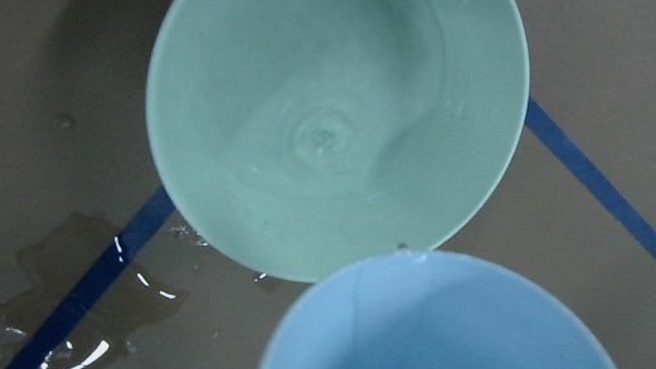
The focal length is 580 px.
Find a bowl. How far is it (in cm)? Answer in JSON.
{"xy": [338, 74], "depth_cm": 21.3}
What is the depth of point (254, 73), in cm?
20.3
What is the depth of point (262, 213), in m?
0.209
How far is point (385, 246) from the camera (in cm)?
21.0
